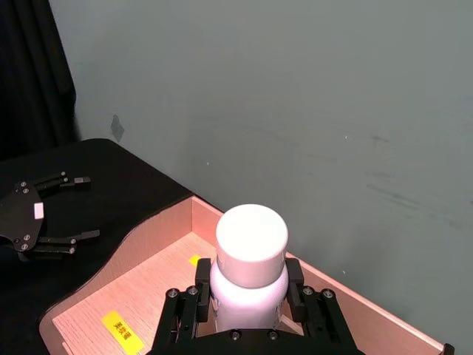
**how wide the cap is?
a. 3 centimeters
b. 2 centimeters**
a

